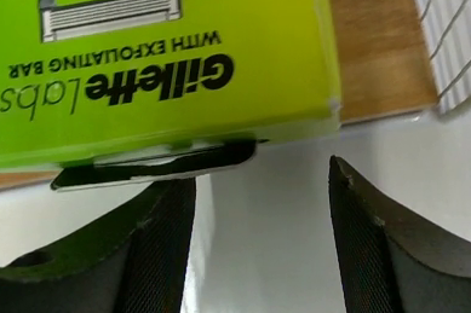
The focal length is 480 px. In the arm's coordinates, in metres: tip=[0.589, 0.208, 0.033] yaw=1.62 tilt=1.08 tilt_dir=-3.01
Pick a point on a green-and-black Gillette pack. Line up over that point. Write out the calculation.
Green-and-black Gillette pack: at (126, 3)
Where the gripper would land: (259, 169)
Offset right in the picture ≈ -0.020 m
Offset up in the picture ≈ 0.033 m
Picture right, in the arm's axes = (cos(yaw), sin(yaw)) = (cos(1.62), sin(1.62)) = (-0.049, 0.999)
Picture up, in the arm's axes = (-sin(yaw), cos(yaw)) = (-0.999, -0.049)
Move = offset right · picture right + offset up · picture up = -0.020 · (-0.049, 0.999) + 0.033 · (-0.999, -0.049) = (-0.032, -0.022) m
Goal = tip + move = (0.589, 0.208) + (-0.032, -0.022) = (0.557, 0.186) m
Length of the move = √((-0.032)² + (-0.022)²) = 0.039 m
Lined up to begin with (within 0.02 m)? 0.039 ≥ 0.02, so no
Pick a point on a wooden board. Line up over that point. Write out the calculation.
Wooden board: at (386, 79)
Where the gripper would land: (259, 169)
Offset right in the picture ≈ 0.040 m
Offset up in the picture ≈ 0.028 m
Picture right, in the arm's axes = (cos(yaw), sin(yaw)) = (cos(1.62), sin(1.62)) = (-0.049, 0.999)
Picture up, in the arm's axes = (-sin(yaw), cos(yaw)) = (-0.999, -0.049)
Move = offset right · picture right + offset up · picture up = 0.040 · (-0.049, 0.999) + 0.028 · (-0.999, -0.049) = (-0.030, 0.039) m
Goal = tip + move = (0.589, 0.208) + (-0.030, 0.039) = (0.559, 0.247) m
Length of the move = √((-0.030)² + 0.039²) = 0.049 m
Lined up to begin with (within 0.02 m)? 0.049 ≥ 0.02, so no
